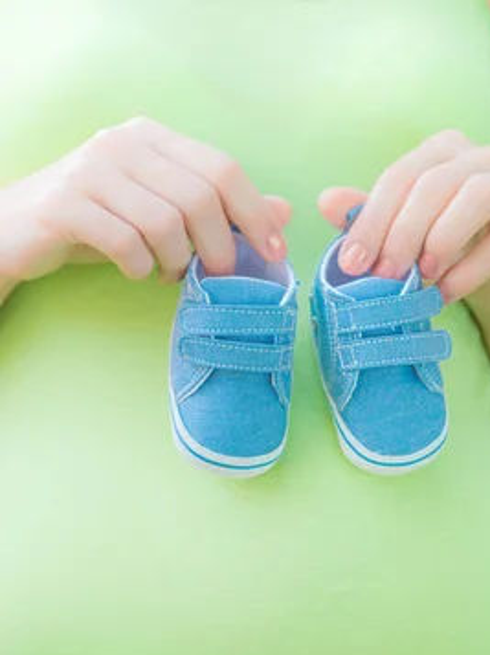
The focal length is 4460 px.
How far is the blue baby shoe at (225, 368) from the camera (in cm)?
177.1
